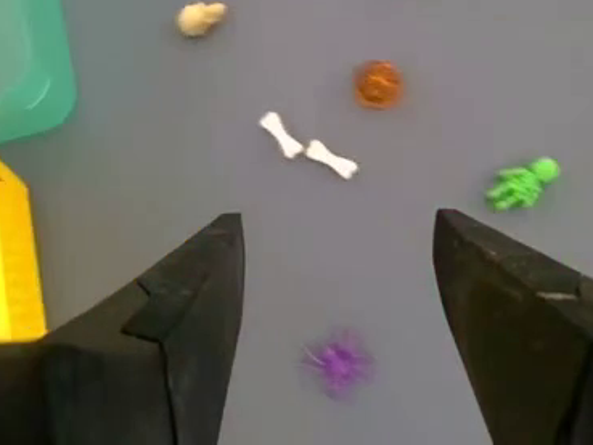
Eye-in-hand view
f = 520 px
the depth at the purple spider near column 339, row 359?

24.2 cm

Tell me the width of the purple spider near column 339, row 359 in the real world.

2.5 cm

